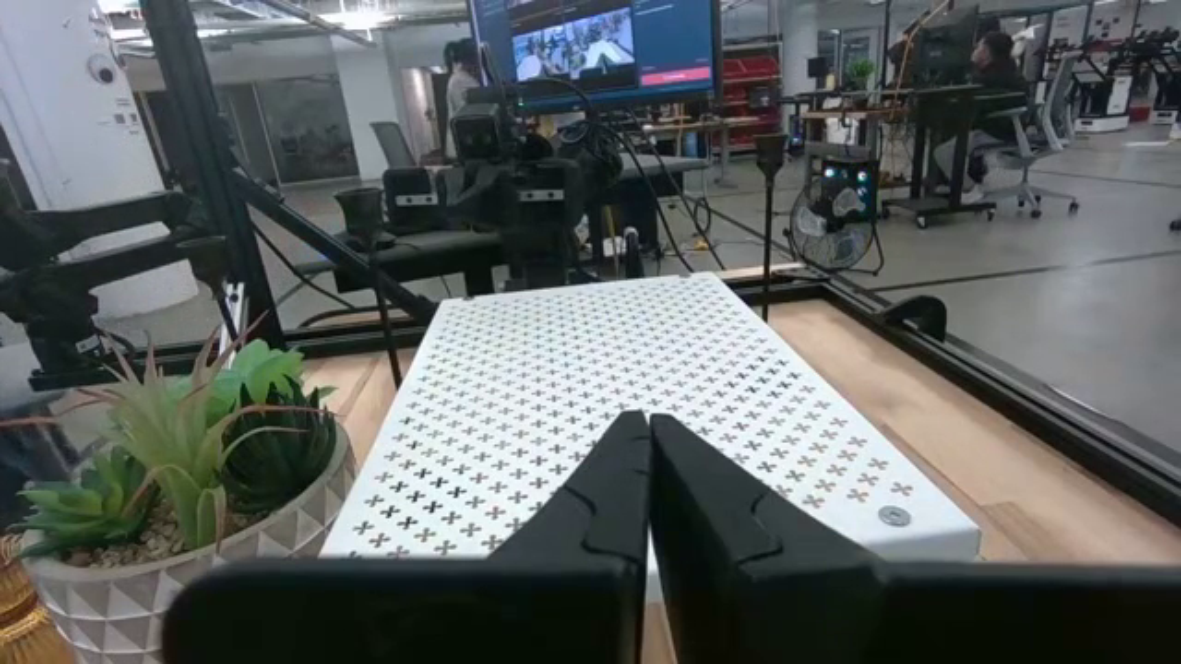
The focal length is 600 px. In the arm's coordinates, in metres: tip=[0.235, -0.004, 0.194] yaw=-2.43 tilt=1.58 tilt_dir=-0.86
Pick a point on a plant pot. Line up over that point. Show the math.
Plant pot: at (104, 602)
Going straight down, the gripper lands: below the image
Error right in the image ≈ -0.205 m
Error up in the image ≈ 0.081 m
Image right, in the arm's axes = (cos(yaw), sin(yaw)) = (cos(-2.43), sin(-2.43)) = (-0.757, -0.653)
Image up, in the arm's axes = (-sin(yaw), cos(yaw)) = (0.653, -0.757)
Move = error right * image right + error up * image up = -0.205 * (-0.757, -0.653) + 0.081 * (0.653, -0.757) = (0.208, 0.073) m
Target = tip + move = (0.235, -0.004) + (0.208, 0.073) = (0.443, 0.069) m
Distance to move = sqrt(0.208^2 + 0.073^2) = 0.220 m
Lined up already (within 0.02 m)? 0.220 >= 0.02, so no
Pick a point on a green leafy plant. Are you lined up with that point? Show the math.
Green leafy plant: at (87, 515)
Going straight down, the gripper lands: below the image
Error right in the image ≈ -0.217 m
Error up in the image ≈ 0.100 m
Image right, in the arm's axes = (cos(yaw), sin(yaw)) = (cos(-2.43), sin(-2.43)) = (-0.757, -0.653)
Image up, in the arm's axes = (-sin(yaw), cos(yaw)) = (0.653, -0.757)
Move = error right * image right + error up * image up = -0.217 * (-0.757, -0.653) + 0.100 * (0.653, -0.757) = (0.230, 0.066) m
Target = tip + move = (0.235, -0.004) + (0.230, 0.066) = (0.465, 0.062) m
Distance to move = sqrt(0.230^2 + 0.066^2) = 0.239 m
Lined up (within 0.02 m)? 0.239 >= 0.02, so no
